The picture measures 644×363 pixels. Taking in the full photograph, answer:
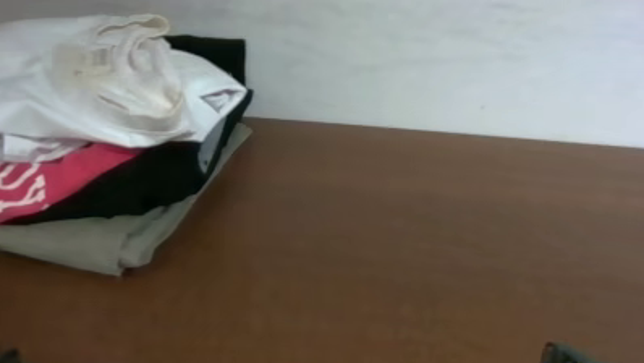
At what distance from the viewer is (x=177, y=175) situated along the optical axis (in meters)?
0.405

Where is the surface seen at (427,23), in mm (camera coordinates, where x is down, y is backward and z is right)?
(-171, -580, 114)

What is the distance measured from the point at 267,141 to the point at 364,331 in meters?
0.291

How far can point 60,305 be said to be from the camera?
1.117 feet

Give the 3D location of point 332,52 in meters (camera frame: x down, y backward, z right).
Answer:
(-0.146, -0.601, 0.011)

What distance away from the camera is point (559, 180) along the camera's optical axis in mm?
544

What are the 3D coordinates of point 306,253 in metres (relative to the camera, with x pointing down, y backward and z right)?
(0.056, -0.411, -0.013)

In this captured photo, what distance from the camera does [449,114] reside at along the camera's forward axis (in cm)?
62.7

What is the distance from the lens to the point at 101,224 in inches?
14.82

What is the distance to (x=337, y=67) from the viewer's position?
0.608 meters

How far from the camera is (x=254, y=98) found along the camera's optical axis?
63.1 centimetres

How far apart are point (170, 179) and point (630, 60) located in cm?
50.1

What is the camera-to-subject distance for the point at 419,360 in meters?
0.325

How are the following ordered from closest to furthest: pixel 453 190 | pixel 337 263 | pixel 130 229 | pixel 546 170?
pixel 130 229 → pixel 337 263 → pixel 453 190 → pixel 546 170

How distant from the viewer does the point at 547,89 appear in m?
0.606

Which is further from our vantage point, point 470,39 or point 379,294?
point 470,39

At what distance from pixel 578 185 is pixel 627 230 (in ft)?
0.262

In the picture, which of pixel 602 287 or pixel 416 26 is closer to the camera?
pixel 602 287

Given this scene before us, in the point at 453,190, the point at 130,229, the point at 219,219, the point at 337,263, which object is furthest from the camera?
the point at 453,190

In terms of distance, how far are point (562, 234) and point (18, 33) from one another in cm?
50.5

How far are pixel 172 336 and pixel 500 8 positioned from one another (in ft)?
1.529

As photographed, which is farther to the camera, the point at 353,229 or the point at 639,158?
the point at 639,158

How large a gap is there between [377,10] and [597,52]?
0.241m
